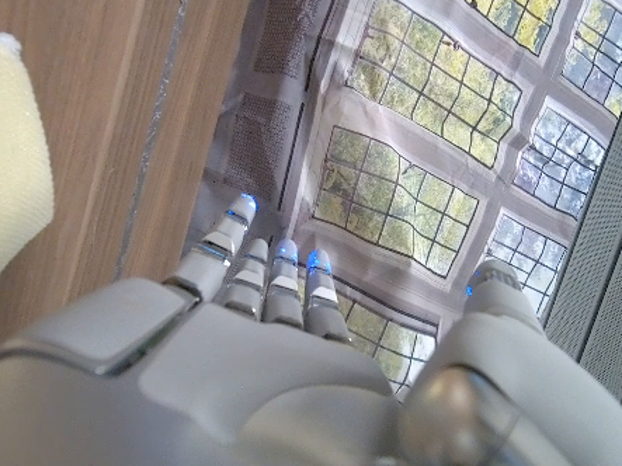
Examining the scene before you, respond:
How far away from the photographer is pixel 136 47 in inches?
10.79

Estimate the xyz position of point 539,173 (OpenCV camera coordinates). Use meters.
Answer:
(0.499, -0.119, 0.676)

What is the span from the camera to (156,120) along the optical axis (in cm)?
34.6

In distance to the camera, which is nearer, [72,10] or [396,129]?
[72,10]

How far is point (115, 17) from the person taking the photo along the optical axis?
0.240 meters

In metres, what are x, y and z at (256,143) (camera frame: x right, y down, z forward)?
(-0.101, -0.152, 0.593)

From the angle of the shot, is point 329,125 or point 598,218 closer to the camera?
point 329,125

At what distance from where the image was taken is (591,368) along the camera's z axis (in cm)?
121.1

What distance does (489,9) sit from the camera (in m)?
0.602

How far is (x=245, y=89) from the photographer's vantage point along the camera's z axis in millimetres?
595

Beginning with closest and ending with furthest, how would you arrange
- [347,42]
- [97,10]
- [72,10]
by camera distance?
[72,10]
[97,10]
[347,42]

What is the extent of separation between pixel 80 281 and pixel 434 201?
1.873ft

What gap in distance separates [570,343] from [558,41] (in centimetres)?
123.0

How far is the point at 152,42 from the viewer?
29.9 cm

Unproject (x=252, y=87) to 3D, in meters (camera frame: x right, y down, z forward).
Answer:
(-0.108, -0.245, 0.591)

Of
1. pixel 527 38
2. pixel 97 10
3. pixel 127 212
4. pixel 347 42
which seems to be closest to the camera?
pixel 97 10

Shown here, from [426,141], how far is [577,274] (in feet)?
4.157

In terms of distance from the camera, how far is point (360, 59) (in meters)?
0.563

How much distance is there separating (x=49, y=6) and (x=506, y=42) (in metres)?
0.717

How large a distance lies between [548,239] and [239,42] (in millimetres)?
750

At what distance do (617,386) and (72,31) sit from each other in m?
1.711

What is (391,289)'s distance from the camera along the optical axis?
57.8 cm

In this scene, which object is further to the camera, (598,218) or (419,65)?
(598,218)
